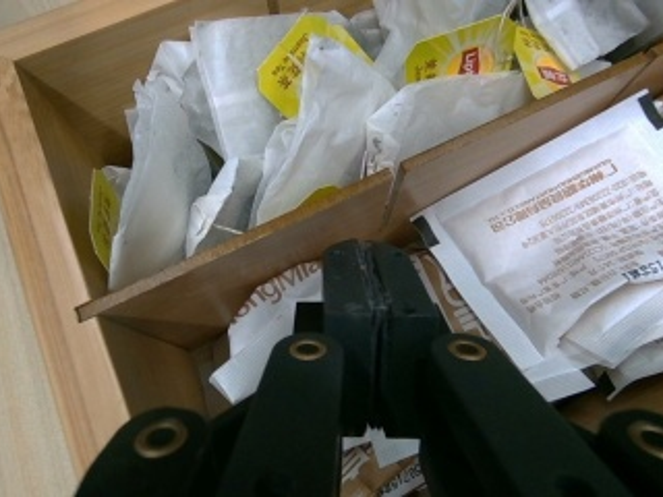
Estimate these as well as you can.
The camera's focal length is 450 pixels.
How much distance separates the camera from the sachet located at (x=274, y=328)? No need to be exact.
9cm
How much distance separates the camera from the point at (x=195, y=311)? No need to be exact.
11cm
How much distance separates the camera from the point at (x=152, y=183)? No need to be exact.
10cm
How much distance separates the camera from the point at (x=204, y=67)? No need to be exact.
12cm
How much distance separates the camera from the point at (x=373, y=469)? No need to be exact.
12cm
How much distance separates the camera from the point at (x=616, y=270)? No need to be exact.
11cm
